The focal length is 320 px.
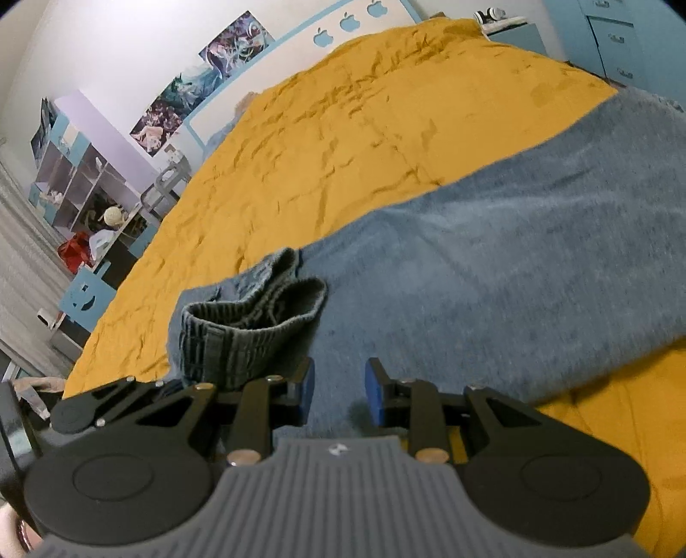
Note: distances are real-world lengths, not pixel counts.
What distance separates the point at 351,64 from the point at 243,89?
900mm

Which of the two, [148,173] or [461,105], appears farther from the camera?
[148,173]

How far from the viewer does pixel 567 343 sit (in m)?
0.126

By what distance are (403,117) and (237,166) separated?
880mm

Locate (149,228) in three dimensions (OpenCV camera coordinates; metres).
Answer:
(-1.362, -0.437, 1.980)

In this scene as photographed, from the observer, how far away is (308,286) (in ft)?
0.910

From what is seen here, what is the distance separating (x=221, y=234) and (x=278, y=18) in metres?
1.510

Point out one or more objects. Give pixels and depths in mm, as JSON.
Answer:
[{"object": "pants", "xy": [492, 266], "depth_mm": 178}, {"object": "mustard-yellow bedspread", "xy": [343, 142], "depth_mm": 655}, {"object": "white headboard", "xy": [299, 41], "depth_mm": 1386}]

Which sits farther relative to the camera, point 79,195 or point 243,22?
point 79,195

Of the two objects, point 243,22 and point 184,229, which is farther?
point 243,22

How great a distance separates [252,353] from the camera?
0.660 ft

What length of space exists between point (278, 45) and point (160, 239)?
127.9 centimetres

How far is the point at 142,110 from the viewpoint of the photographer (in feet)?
5.642

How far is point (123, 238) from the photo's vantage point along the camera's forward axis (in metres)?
2.070

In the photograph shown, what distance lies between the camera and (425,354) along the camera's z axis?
7.04 inches

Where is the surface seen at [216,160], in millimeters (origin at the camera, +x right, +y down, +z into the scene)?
(-563, -587, 1301)

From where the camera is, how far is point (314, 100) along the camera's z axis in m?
1.107

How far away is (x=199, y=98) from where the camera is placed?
168.3cm
